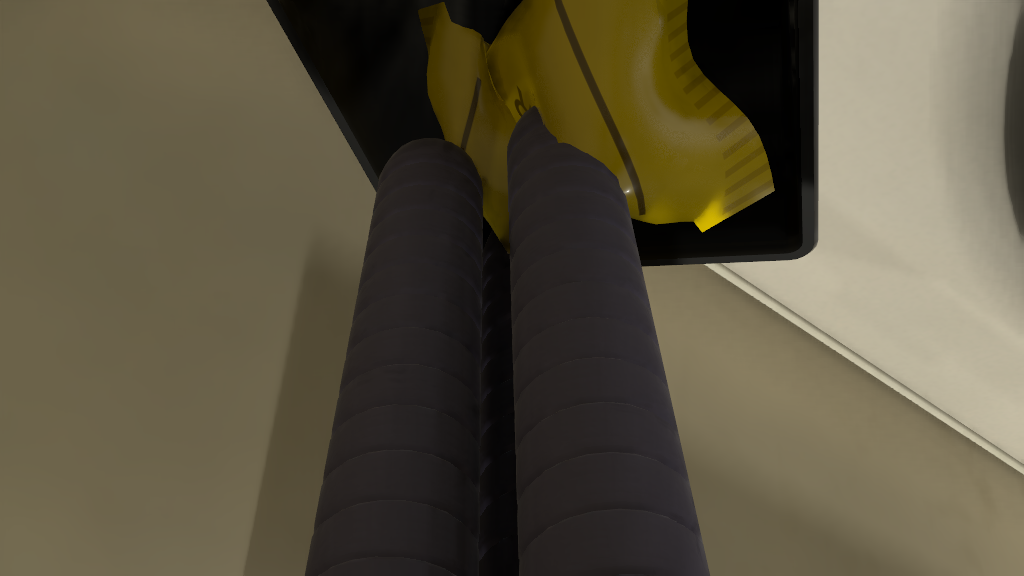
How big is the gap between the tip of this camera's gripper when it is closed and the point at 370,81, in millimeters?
34

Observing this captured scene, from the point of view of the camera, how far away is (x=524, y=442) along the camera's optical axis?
0.080 meters

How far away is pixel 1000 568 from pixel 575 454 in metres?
0.362

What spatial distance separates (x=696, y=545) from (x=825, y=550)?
0.249 metres

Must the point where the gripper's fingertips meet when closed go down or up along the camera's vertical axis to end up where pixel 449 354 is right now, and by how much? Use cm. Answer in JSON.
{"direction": "down", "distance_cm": 2.7}

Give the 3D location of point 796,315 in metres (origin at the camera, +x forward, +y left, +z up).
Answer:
(0.337, -0.118, -0.011)

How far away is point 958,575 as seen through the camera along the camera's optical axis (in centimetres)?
33.1

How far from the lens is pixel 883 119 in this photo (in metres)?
0.253

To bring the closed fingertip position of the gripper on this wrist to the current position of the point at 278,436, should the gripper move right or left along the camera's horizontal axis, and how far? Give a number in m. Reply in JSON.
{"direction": "left", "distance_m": 0.054}

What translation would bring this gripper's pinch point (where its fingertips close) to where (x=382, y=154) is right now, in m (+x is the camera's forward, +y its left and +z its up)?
(0.015, 0.024, 0.006)

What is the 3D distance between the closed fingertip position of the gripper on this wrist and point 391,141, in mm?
31

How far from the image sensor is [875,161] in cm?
26.7

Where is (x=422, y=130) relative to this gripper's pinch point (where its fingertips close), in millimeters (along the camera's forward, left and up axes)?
(33, 18, 14)

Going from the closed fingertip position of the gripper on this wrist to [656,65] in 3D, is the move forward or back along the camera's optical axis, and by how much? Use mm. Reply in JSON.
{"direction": "back", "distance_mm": 26}

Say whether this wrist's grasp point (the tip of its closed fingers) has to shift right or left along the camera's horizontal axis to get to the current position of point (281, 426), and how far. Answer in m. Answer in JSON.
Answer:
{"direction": "left", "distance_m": 0.053}

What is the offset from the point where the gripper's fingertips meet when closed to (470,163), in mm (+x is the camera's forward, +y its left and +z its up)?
(-12, 6, 0)

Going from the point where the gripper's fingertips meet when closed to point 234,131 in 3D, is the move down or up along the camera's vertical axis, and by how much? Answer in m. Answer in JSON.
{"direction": "up", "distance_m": 0.023}

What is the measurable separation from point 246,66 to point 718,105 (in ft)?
0.511

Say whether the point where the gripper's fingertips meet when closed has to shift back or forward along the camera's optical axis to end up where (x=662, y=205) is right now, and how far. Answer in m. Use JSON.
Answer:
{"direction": "back", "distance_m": 0.021}

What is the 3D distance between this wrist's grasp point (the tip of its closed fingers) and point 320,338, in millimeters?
89
